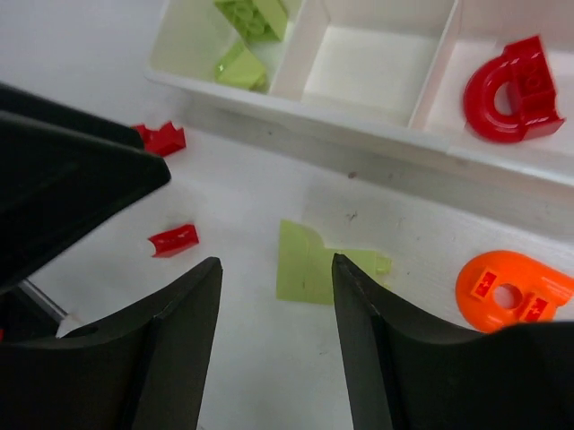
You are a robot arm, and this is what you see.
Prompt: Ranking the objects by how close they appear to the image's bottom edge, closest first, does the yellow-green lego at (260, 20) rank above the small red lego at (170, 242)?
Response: No

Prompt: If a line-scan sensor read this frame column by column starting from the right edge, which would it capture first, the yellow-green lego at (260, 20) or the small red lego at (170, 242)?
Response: The yellow-green lego

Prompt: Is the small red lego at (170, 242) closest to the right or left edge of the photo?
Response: Left

